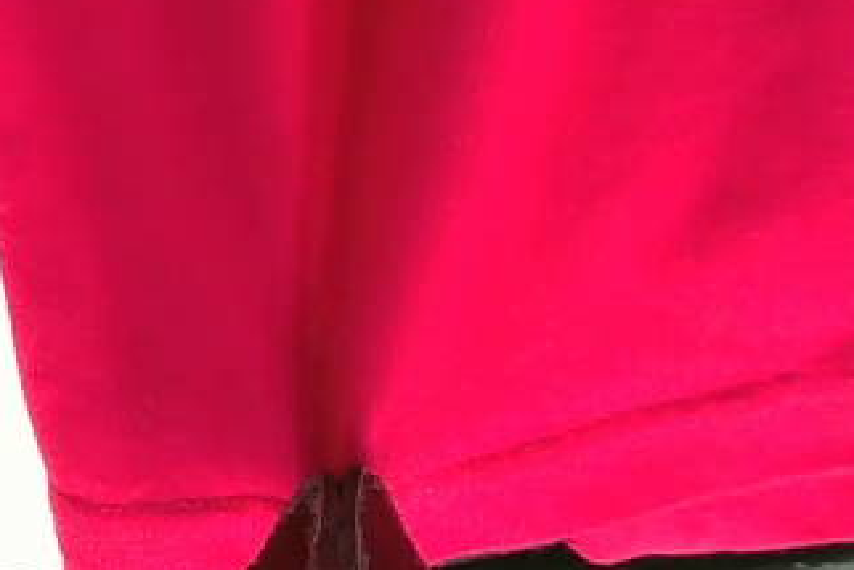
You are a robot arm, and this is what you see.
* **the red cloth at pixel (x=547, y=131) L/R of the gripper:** Right
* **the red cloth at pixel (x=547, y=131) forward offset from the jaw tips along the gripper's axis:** 0.9in
